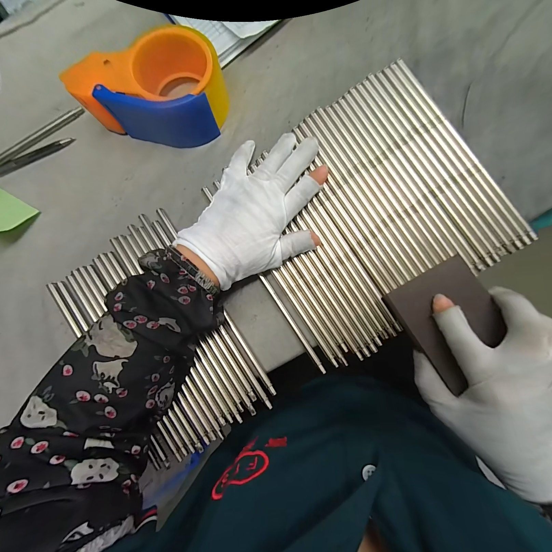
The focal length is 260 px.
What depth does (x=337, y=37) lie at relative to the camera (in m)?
0.284

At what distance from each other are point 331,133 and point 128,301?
9.95 inches

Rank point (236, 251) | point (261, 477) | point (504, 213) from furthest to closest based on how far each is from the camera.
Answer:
point (504, 213) > point (236, 251) > point (261, 477)

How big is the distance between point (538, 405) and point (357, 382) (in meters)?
0.204

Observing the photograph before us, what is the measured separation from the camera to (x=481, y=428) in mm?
187

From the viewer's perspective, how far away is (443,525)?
141 millimetres

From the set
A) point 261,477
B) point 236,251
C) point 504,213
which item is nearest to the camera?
point 261,477

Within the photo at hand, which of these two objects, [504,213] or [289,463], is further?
[504,213]

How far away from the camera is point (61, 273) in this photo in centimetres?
28.4

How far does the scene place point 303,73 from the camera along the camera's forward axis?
281 mm

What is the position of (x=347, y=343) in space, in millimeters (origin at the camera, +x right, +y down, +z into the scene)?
(69, 66, 251)

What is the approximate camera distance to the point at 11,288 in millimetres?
288

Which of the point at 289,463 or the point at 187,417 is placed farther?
the point at 187,417

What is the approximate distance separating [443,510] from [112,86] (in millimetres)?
403

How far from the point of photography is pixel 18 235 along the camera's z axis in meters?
0.285

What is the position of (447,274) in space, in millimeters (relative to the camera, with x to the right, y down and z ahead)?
(145, -2, 217)

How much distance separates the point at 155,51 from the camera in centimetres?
24.7

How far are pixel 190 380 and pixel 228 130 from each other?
0.269 m

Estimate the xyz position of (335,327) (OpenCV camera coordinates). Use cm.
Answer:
(5.9, 5.0, 25.4)

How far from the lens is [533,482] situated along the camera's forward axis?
0.596 ft

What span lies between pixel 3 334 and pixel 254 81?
1.309 ft

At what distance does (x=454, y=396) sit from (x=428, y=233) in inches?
5.74

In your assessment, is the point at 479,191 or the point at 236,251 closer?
the point at 236,251
